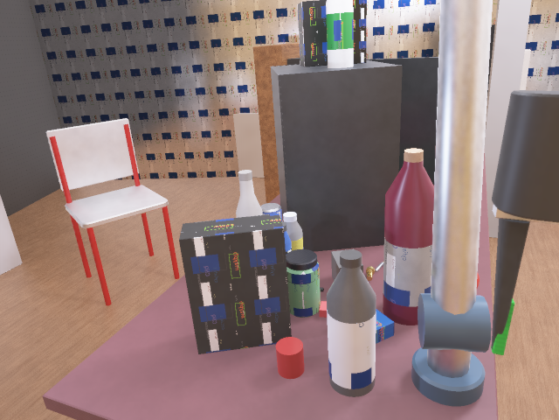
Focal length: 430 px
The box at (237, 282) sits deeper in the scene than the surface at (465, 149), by 16.9 centimetres.
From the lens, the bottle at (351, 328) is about 59.0 centimetres away.
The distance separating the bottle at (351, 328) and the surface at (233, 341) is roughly 24.3 centimetres.
